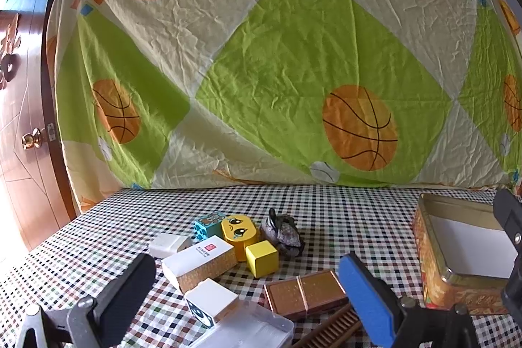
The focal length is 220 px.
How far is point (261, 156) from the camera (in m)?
0.438
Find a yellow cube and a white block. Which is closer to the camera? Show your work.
Yellow cube: at (262, 254), depth ≈ 22.9 cm
White block: at (209, 301), depth ≈ 16.8 cm
Depths: 16.8 < 22.9
Closer: white block
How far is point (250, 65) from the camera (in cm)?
34.7
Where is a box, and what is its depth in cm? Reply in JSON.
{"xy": [207, 259], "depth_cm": 23.0}
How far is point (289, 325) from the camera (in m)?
0.148
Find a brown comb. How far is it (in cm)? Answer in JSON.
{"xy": [326, 337], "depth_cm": 14.1}
